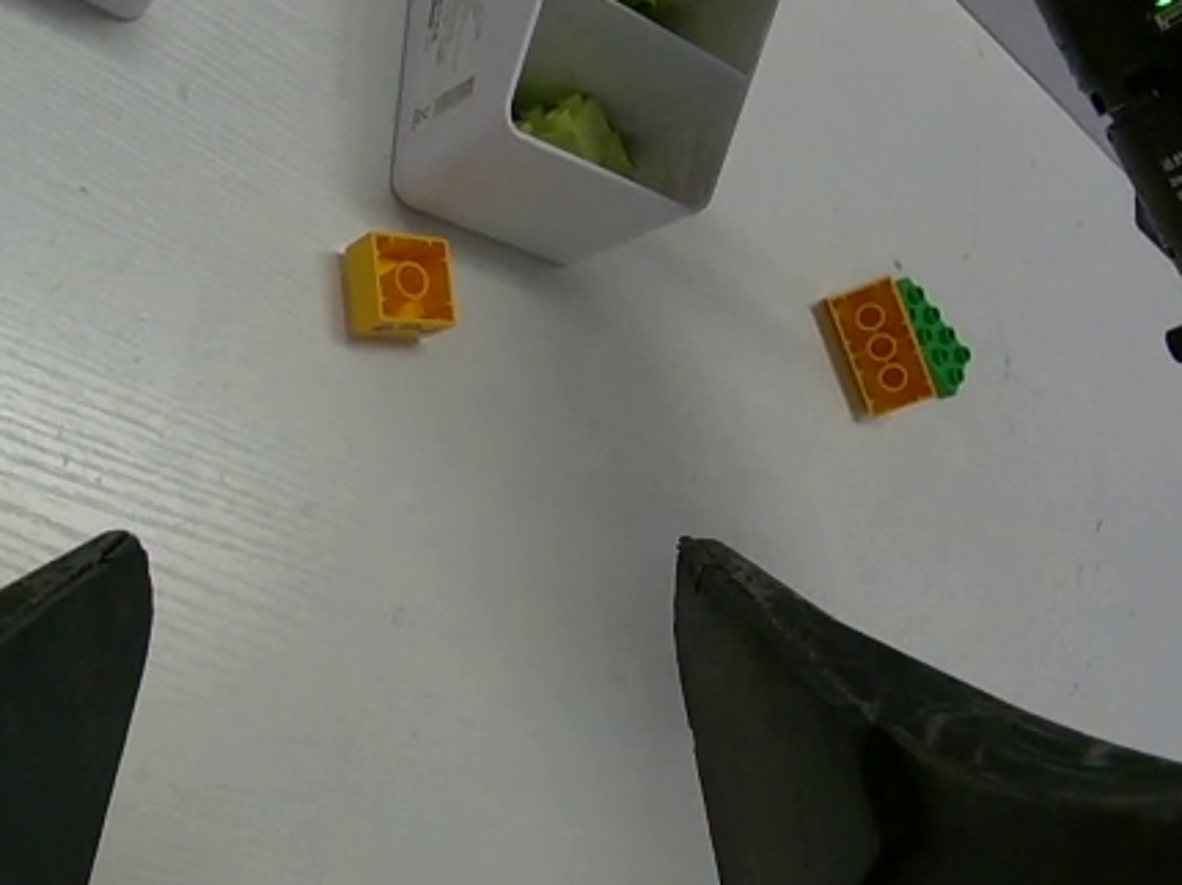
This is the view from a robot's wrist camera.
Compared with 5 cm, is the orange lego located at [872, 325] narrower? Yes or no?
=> Yes.
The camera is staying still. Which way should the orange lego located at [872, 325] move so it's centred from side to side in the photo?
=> Left.
